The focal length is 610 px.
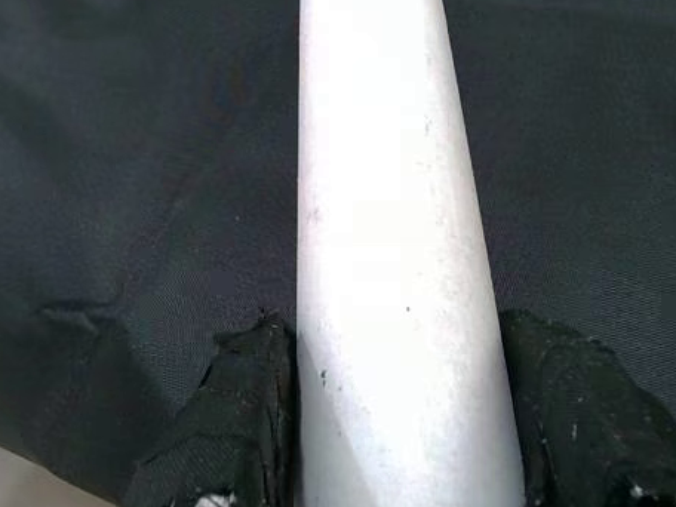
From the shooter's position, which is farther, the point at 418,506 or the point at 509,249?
the point at 509,249

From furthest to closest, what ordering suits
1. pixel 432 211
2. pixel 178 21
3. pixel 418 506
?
pixel 178 21 → pixel 432 211 → pixel 418 506

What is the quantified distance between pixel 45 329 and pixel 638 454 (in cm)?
12.7

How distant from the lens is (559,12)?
15.3cm

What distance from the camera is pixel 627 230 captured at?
123 millimetres

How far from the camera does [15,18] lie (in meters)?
0.193

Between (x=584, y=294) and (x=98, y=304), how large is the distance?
0.349 feet

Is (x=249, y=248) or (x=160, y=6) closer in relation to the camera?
(x=249, y=248)

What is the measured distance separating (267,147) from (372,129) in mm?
49

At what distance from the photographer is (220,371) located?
80 millimetres

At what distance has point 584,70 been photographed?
5.64 inches

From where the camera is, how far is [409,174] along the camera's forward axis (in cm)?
10.0

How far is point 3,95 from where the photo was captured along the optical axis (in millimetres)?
178

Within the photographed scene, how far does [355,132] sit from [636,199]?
6.5cm

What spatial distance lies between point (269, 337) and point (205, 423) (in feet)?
0.067

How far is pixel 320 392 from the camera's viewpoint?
3.36 inches

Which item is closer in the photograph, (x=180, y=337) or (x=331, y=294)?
(x=331, y=294)

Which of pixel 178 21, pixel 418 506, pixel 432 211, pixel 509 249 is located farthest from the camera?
pixel 178 21

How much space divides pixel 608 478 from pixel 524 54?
115 millimetres

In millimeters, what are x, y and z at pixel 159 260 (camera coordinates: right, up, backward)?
(-42, -2, -141)

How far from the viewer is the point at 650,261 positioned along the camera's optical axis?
119 millimetres

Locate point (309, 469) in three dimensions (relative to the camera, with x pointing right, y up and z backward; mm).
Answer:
(-4, -30, -82)

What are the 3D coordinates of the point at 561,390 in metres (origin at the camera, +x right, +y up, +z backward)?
(0.027, -0.017, -0.071)
